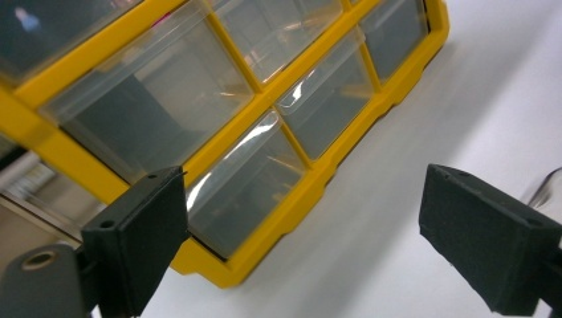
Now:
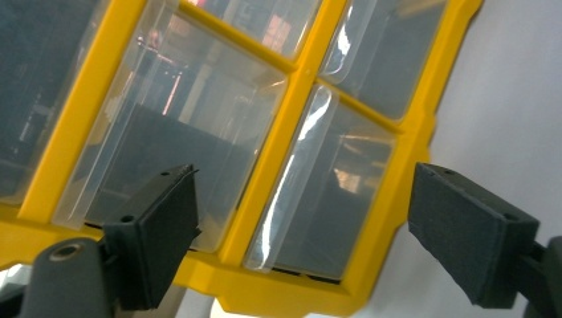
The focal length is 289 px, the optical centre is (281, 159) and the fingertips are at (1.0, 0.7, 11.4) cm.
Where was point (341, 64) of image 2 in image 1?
[292, 103]
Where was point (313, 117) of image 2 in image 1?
[260, 129]
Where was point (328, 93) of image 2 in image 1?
[276, 118]
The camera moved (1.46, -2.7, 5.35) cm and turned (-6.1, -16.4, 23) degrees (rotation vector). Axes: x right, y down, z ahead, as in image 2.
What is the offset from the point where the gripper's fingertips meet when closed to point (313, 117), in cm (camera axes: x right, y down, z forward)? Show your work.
Same point in image 1: (260, 129)
Lens distortion: small
Without the rotation = (260, 129) rotated by (6.1, 16.4, -23) degrees = (325, 92)
Shift in y = 92 - 117 = -25 px
Pixels from centre = 92 - 159 = -67 px
Depth = (focal length * move down - pixels from centre * move ahead) / shift = (289 * (-2.7) - (-67) * 5.35) / (-25) = (-780.3 - (-358.45)) / (-25) = -421.85 / (-25) = 16.9 cm
Right of the camera = (x - centre x) * depth / focal length = (313 - 281) * 16.9 / 289 = 1.9 cm
Down from the camera = (y - centre y) * depth / focal length = (117 - 159) * 16.9 / 289 = -2.5 cm
From the fingertips = (right, down, depth) - fingertips = (1.9, -2.5, 16.9) - (1.0, 0.7, 11.4) = (0.9, -3.2, 5.5) cm
Would the fingertips close on that exact spot? no
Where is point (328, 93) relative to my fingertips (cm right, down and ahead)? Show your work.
Same point in image 1: (276, 118)
Lens distortion: small
Without the rotation = (276, 118) rotated by (6.1, 16.4, -23) degrees = (336, 74)
Shift in y = 74 - 93 = -19 px
Pixels from centre = 74 - 159 = -85 px
Depth = (focal length * move down - pixels from centre * move ahead) / shift = (289 * (-2.7) - (-85) * 5.35) / (-19) = (-780.3 - (-454.75)) / (-19) = -325.55 / (-19) = 17.1 cm
Right of the camera = (x - centre x) * depth / focal length = (328 - 281) * 17.1 / 289 = 2.8 cm
Down from the camera = (y - centre y) * depth / focal length = (93 - 159) * 17.1 / 289 = -3.9 cm
From the fingertips = (right, down, depth) - fingertips = (2.8, -3.9, 17.1) - (1.0, 0.7, 11.4) = (1.8, -4.6, 5.7) cm
Would the fingertips close on that exact spot? no
